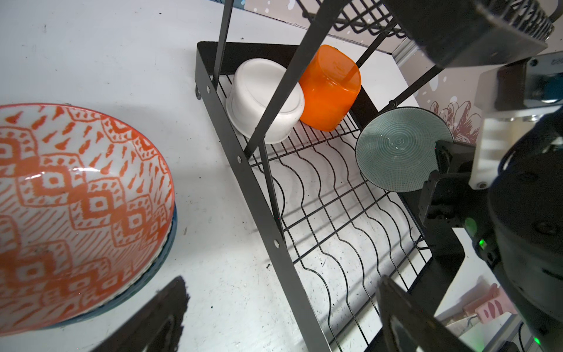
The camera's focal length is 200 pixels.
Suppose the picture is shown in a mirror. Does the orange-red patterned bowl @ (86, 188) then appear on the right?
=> yes
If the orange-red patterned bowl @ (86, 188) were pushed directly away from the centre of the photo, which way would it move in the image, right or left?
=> left
